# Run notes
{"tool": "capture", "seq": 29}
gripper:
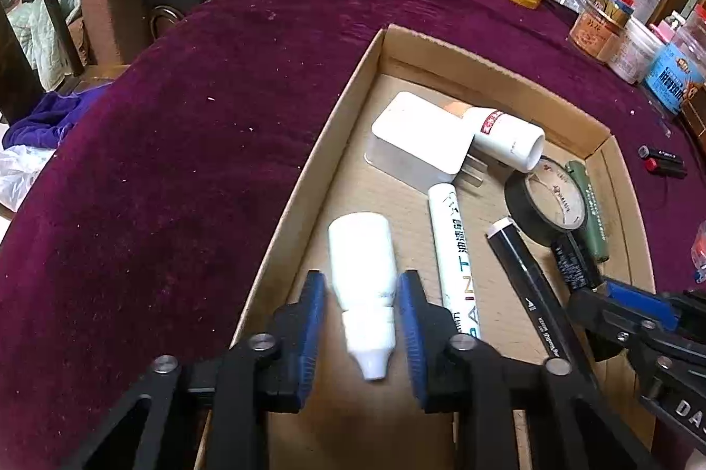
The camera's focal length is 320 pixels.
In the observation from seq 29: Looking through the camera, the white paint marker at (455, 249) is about 140 millimetres away.
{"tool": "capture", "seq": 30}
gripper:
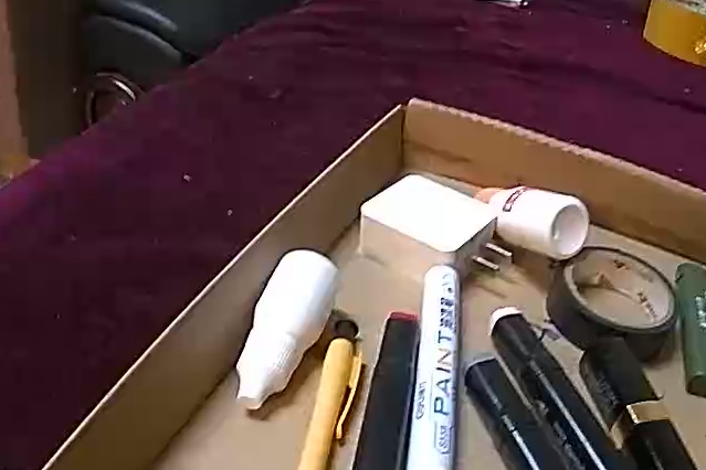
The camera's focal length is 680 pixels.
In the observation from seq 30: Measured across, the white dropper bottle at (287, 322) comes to 24 millimetres.
